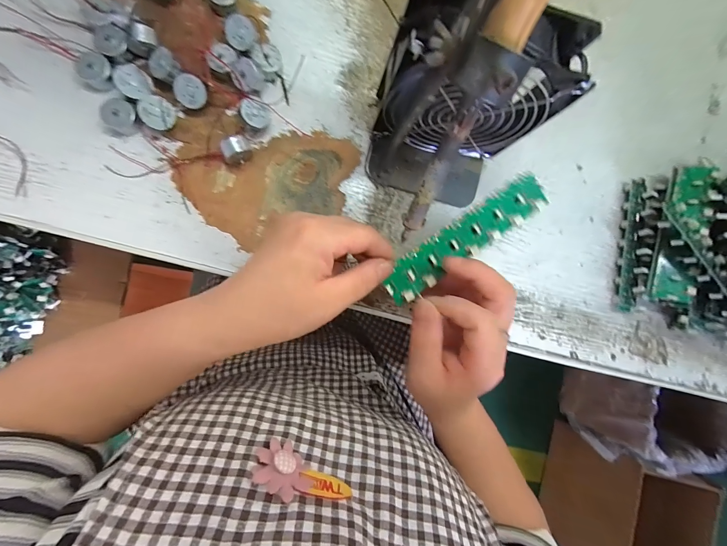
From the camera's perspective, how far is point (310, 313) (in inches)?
7.10

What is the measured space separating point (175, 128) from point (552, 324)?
393 mm

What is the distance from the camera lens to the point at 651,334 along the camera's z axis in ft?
1.086

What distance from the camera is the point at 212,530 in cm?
15.6

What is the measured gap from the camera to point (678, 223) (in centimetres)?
29.2

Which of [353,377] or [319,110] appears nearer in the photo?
[319,110]

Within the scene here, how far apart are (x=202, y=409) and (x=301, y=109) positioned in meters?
0.255

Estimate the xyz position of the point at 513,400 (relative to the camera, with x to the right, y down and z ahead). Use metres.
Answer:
(0.527, 0.448, 1.080)

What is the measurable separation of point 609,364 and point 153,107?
48.4cm

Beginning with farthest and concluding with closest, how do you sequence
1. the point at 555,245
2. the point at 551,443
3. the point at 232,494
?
the point at 551,443, the point at 555,245, the point at 232,494

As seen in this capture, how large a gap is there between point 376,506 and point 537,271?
0.253m

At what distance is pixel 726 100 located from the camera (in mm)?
351

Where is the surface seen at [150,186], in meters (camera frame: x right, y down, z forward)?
(-0.177, -0.072, 0.256)

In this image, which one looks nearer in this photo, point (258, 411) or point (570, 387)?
point (258, 411)

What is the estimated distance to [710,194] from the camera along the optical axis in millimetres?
297

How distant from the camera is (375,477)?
0.697 ft

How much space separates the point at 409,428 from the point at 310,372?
0.400ft

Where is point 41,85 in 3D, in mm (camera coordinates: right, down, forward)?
(-252, -147, 241)

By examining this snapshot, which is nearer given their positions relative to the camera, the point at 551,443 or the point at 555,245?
the point at 555,245

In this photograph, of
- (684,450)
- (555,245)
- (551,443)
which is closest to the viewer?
(555,245)

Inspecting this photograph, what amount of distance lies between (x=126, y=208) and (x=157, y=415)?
0.165m

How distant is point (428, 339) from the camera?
0.698 ft

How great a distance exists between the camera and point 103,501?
0.152m
